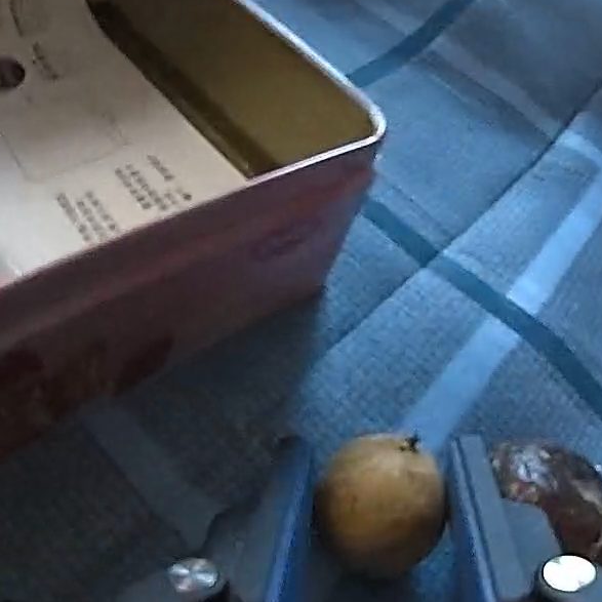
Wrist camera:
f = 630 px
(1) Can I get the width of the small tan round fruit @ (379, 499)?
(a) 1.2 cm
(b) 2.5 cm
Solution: b
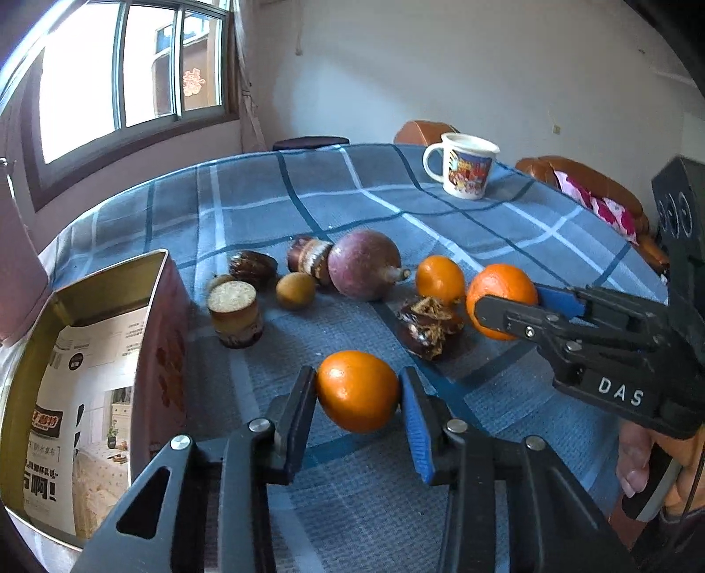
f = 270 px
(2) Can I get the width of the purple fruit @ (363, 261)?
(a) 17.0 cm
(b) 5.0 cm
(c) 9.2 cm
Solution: b
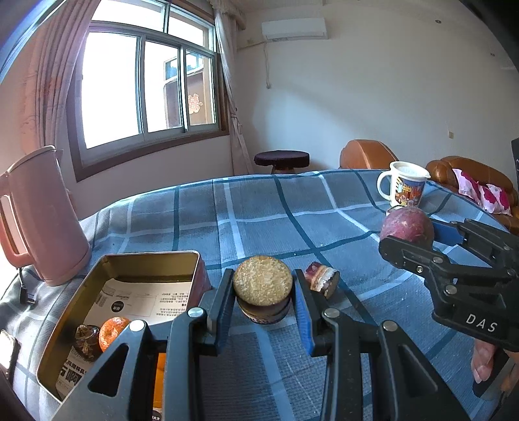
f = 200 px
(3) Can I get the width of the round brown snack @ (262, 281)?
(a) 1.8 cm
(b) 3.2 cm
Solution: b
